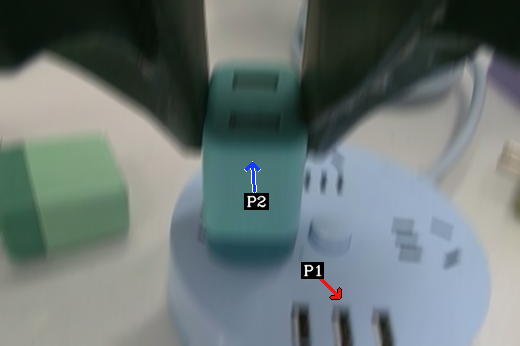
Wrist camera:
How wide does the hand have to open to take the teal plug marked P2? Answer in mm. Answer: Approx. 26 millimetres.
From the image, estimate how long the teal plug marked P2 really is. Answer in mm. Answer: Approx. 57 millimetres.
